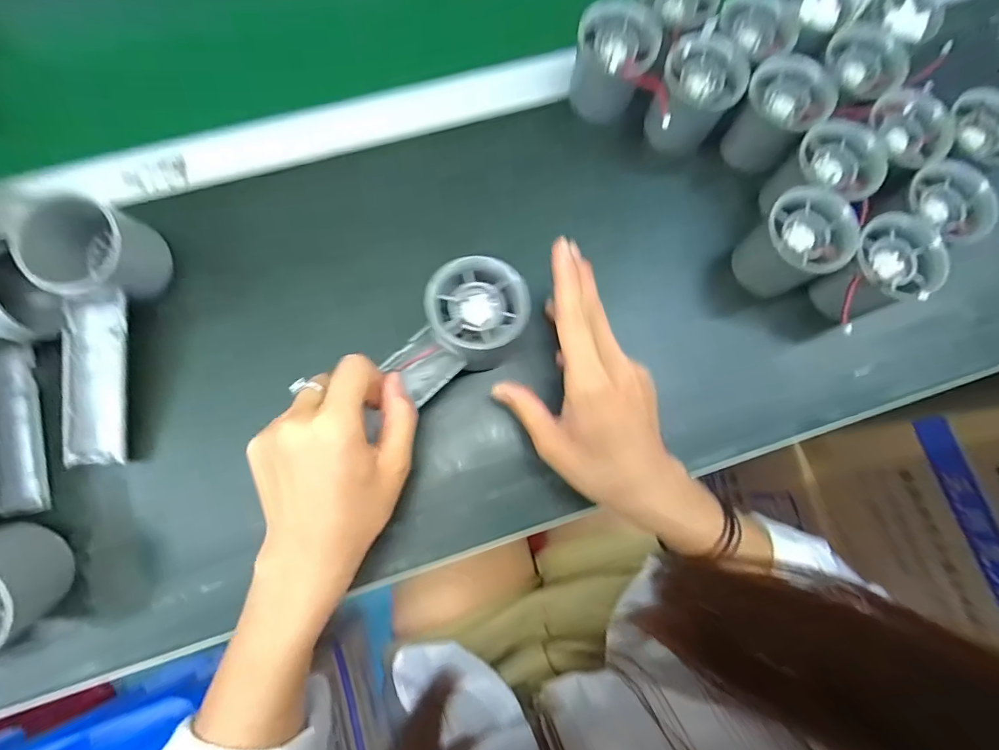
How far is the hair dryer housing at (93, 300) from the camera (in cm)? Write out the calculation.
Edges: (56, 195), (124, 463)
True span ≈ 17.5 cm
Span in the image = √((124 - 56)² + (463 - 195)²) = 276 px
Focal length ≈ 460 px
Distance = focal length × true span / span in the image = 460 × 17.5 / 276 = 29.2 cm
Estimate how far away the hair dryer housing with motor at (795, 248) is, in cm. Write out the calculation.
Edges: (840, 196), (755, 296)
True span ≈ 8.9 cm
Span in the image = √((840 - 755)² + (296 - 196)²) = 131 px
Distance = focal length × true span / span in the image = 460 × 8.9 / 131 = 31.3 cm
